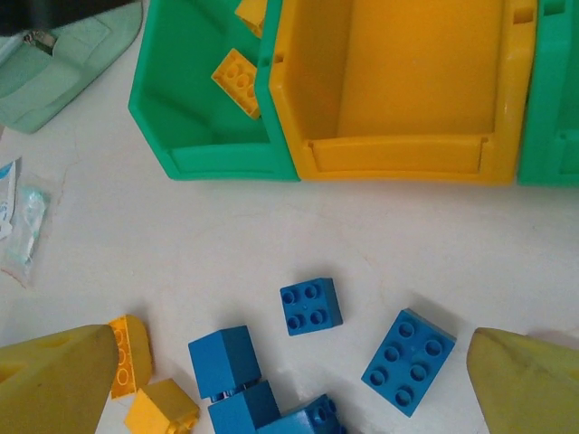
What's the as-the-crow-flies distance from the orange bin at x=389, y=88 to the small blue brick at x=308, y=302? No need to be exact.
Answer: 0.15 meters
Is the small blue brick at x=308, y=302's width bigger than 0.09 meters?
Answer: No
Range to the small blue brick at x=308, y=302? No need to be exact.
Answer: 0.23 meters
